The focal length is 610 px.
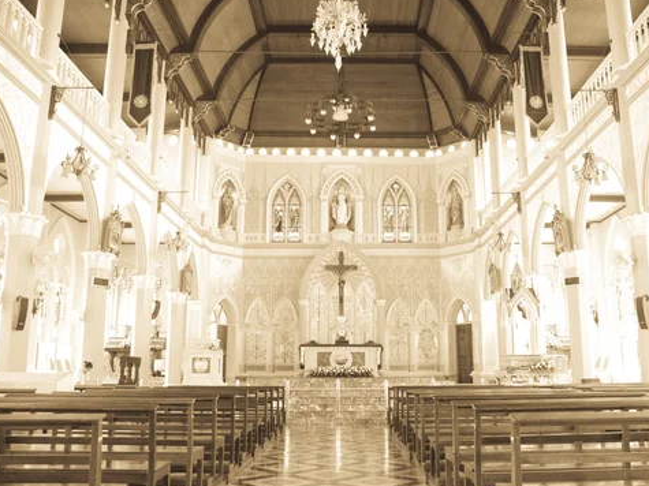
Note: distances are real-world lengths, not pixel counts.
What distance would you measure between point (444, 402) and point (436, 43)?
20.1 meters

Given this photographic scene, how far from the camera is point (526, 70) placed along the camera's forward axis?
56.1 feet

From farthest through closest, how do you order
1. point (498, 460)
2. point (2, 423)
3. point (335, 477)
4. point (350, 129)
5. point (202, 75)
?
point (202, 75) → point (350, 129) → point (335, 477) → point (498, 460) → point (2, 423)

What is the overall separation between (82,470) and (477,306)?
2168cm

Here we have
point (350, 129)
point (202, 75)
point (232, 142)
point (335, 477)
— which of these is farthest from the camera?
point (232, 142)

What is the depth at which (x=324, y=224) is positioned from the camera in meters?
26.6

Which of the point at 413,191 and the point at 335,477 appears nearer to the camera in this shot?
the point at 335,477

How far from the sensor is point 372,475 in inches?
289

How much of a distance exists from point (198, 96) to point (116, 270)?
7.35 m

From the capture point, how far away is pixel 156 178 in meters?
18.5

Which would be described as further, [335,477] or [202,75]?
[202,75]

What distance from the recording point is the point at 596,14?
1759 cm

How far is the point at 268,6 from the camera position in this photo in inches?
879

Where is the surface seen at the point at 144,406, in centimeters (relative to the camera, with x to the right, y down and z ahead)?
(-127, 115, 435)

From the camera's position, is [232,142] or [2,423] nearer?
[2,423]

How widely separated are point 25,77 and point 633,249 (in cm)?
1177

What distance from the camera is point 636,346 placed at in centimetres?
2015

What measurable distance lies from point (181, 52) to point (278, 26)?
5.08 metres

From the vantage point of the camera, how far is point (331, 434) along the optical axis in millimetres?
12000

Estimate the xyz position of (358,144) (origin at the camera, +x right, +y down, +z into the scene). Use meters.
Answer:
(1.54, -4.45, 27.57)

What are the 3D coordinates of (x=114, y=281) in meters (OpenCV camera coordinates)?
(-8.02, 1.49, 23.67)

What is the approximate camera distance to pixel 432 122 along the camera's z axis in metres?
27.4

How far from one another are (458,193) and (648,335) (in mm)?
15849
